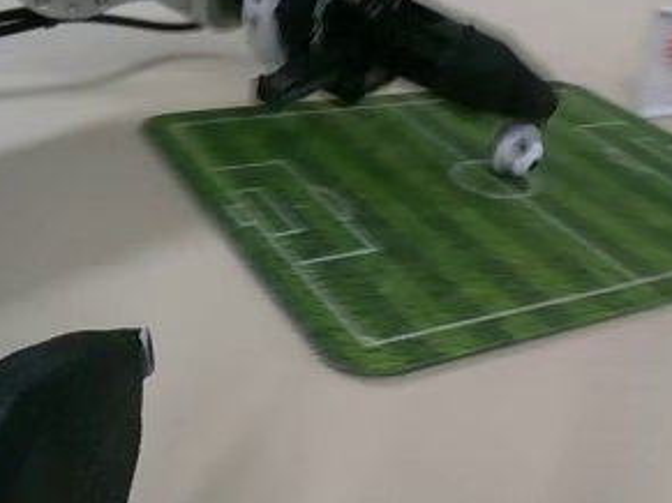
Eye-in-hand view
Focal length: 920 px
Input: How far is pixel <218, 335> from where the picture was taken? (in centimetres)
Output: approximately 26.3 cm
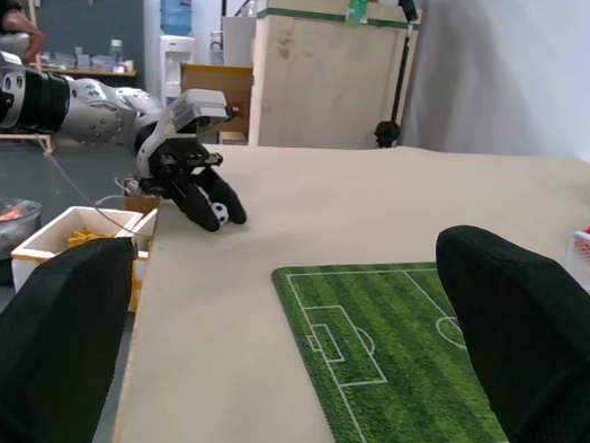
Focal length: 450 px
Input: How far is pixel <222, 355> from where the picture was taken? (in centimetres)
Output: approximately 27.2 cm
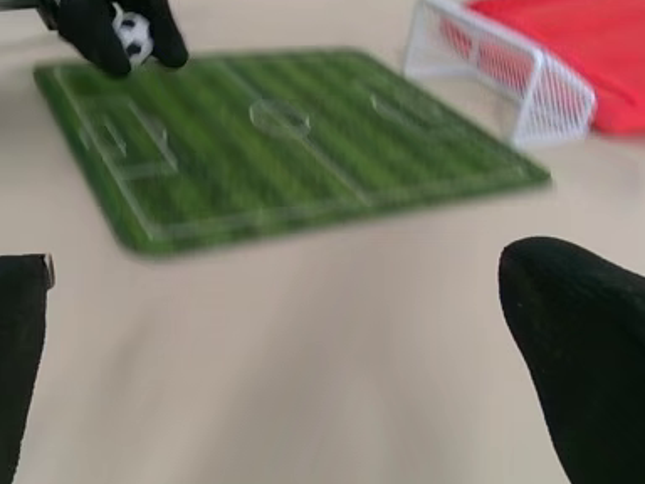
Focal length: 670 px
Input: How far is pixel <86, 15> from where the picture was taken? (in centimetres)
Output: approximately 28.3 cm
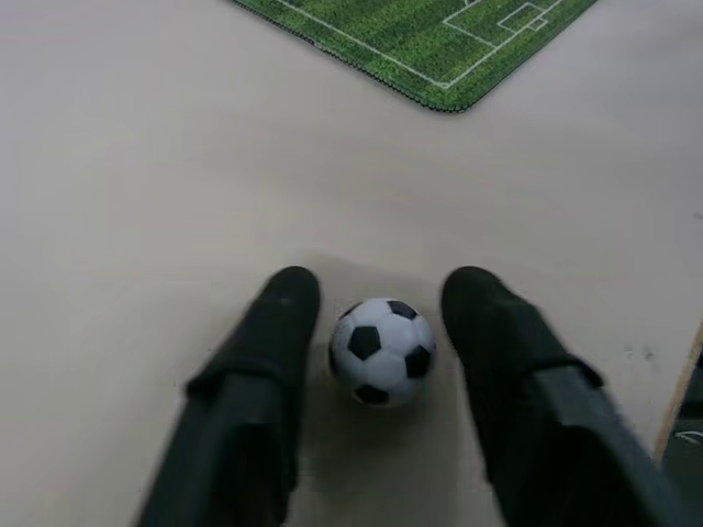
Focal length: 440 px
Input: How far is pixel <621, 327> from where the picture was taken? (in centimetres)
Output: approximately 10.7 cm
